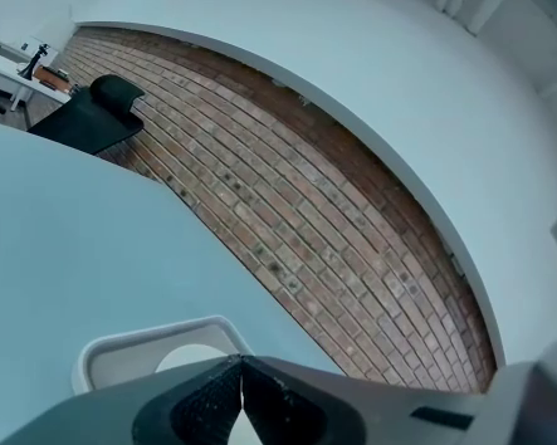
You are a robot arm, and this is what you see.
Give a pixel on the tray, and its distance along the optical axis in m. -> (110, 358), 0.092 m
